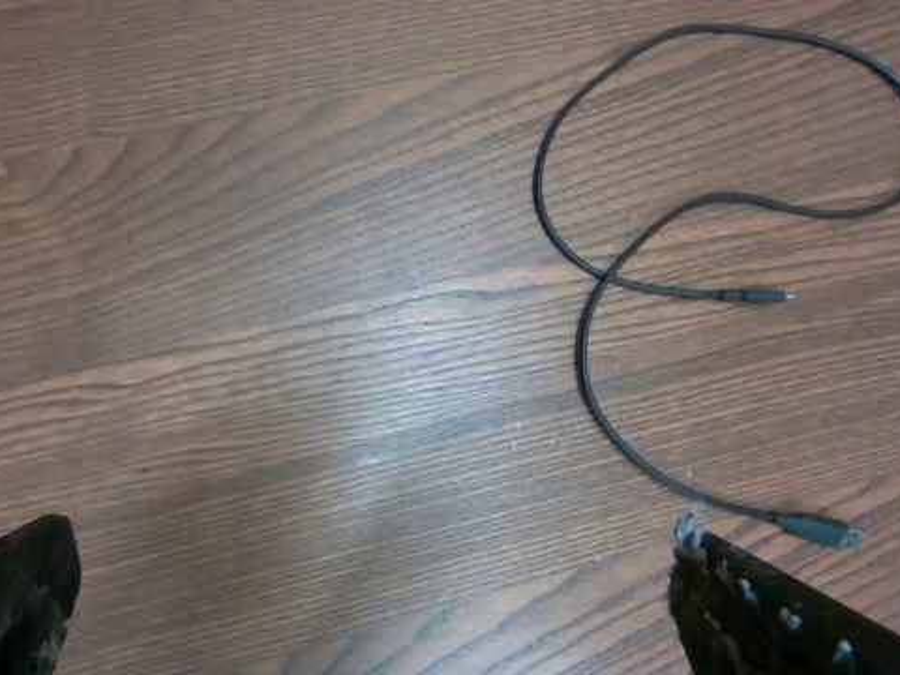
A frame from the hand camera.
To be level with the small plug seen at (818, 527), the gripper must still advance 18 cm.
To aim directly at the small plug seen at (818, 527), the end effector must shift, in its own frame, down.
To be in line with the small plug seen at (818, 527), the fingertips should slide 23 cm right.
